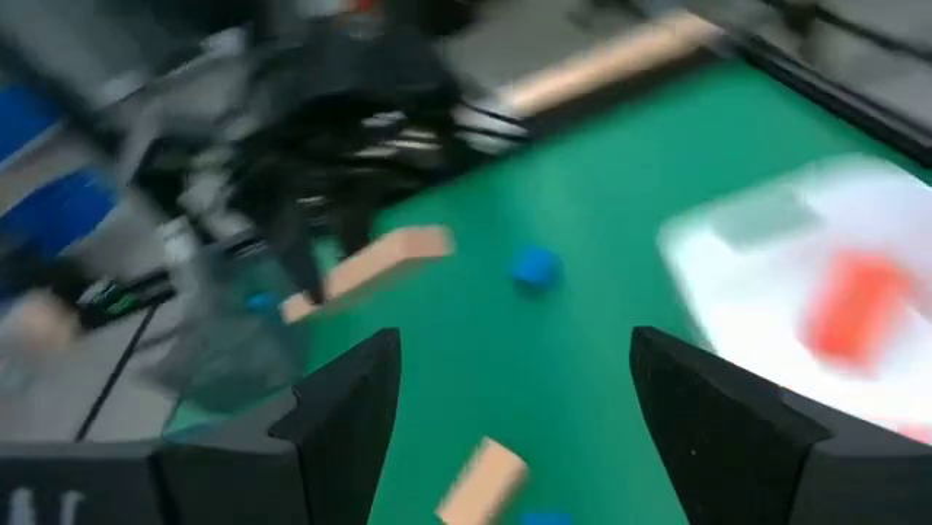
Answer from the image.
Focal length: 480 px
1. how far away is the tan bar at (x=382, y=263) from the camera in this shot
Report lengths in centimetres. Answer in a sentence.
It's about 26.0 cm away.
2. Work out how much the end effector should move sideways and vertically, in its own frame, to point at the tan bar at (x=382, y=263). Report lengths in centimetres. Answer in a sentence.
Aligning the claw with the tan bar at (x=382, y=263) in the gripper's frame takes 5.8 cm left and 3.5 cm down.
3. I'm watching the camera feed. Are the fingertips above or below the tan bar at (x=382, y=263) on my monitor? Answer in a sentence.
The fingertips appear below the tan bar at (x=382, y=263) in the image.
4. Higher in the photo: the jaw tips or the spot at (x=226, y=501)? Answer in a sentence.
The jaw tips are higher in the photo.
